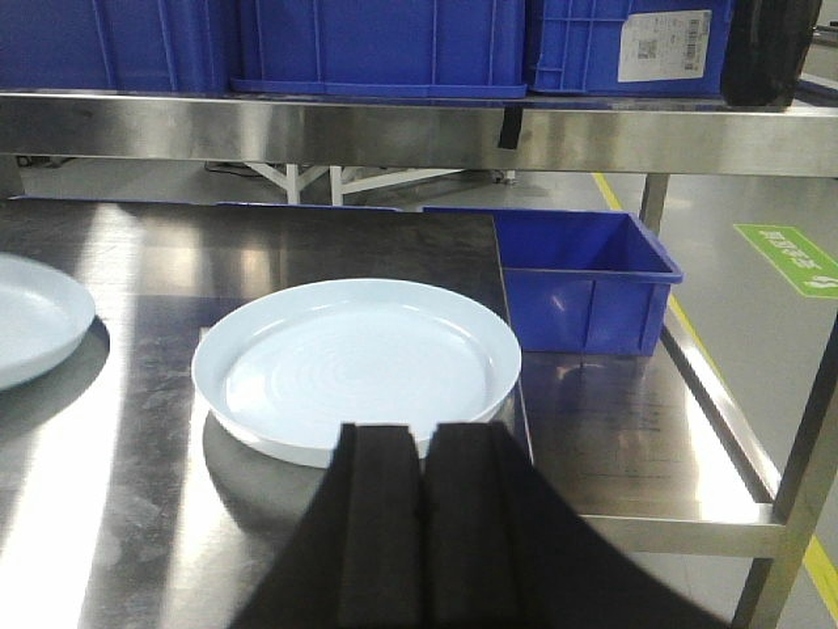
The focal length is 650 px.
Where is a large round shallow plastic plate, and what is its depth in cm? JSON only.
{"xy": [318, 357], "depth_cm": 39.6}
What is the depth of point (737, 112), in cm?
59.6
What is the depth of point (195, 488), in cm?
29.8
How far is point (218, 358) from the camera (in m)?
0.377
